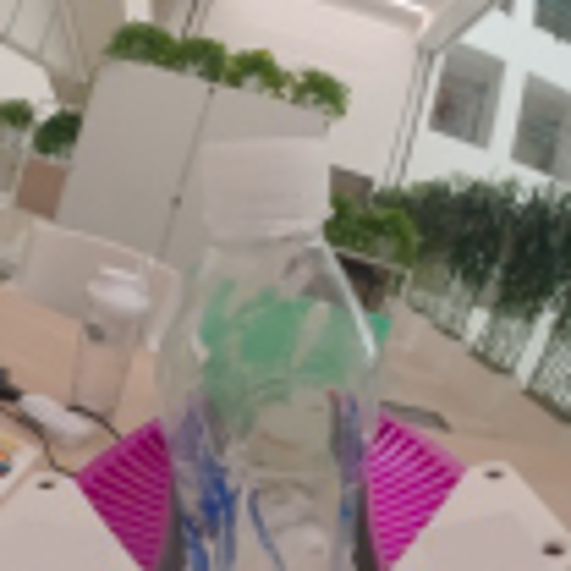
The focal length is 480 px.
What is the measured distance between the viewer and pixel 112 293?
1.941 ft

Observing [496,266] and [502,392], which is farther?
[496,266]

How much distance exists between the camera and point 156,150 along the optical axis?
9.381ft

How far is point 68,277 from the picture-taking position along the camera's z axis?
1040 millimetres

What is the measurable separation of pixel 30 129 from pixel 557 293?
383.5 cm

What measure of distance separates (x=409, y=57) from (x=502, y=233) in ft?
16.392

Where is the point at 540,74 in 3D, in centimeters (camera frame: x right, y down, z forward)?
(357.9, -277.9, 546.9)

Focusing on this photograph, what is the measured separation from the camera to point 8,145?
9.510 ft

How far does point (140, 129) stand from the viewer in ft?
9.272

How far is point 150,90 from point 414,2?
6278mm

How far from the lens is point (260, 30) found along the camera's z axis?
7.217 m

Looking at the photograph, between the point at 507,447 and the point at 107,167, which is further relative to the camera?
the point at 107,167

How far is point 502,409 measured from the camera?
302.3cm

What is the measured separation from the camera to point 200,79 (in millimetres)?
2800

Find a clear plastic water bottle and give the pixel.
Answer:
[266,441]

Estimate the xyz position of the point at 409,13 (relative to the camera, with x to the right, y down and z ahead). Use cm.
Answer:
(218.0, -458.2, 708.9)

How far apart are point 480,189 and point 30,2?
203.78 inches

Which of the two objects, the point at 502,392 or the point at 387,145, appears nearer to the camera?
the point at 502,392
